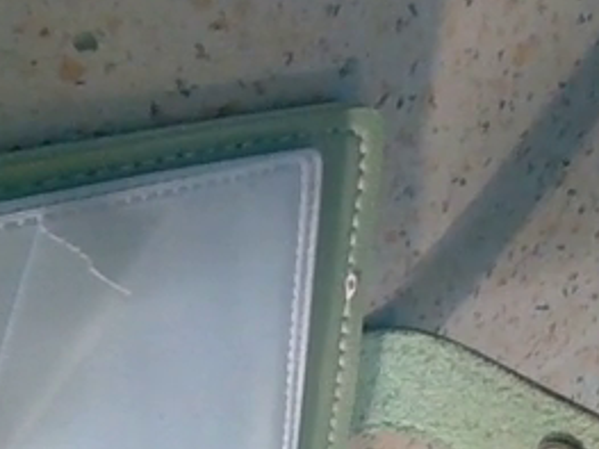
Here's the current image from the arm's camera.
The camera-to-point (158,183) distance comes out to 10.3 cm.
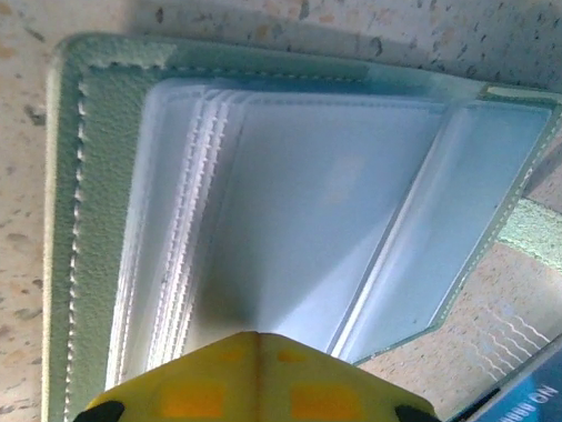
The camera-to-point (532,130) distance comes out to 14.2 cm.
